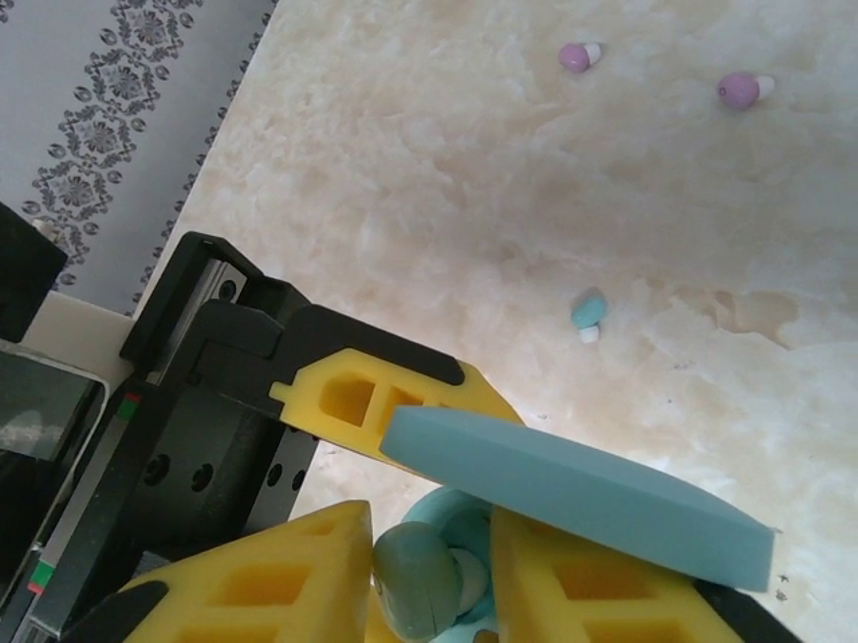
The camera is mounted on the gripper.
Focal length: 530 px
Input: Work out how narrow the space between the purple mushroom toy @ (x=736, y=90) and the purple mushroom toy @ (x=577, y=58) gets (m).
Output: 0.082
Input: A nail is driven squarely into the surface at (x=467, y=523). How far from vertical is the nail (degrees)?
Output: 35
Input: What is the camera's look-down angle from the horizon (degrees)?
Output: 58
